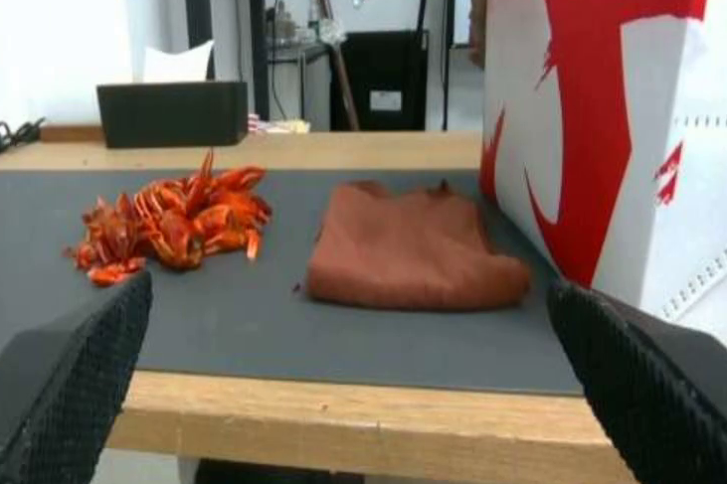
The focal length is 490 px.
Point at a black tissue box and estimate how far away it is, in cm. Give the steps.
Pixel: (191, 112)
Edge pixels: (101, 116), (247, 112)
Size in pixels = √((247 - 101)² + (116 - 112)²) = 146 px
True size ≈ 25.0 cm
Distance from the camera = focal length · true size / size in pixels = 490 · 25.0 / 146 = 83.9 cm
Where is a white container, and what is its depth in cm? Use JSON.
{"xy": [632, 157], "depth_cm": 25.4}
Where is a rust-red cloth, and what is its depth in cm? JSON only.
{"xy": [413, 251], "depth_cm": 36.8}
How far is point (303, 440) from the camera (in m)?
0.25
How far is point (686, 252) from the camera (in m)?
0.25
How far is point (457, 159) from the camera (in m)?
0.69
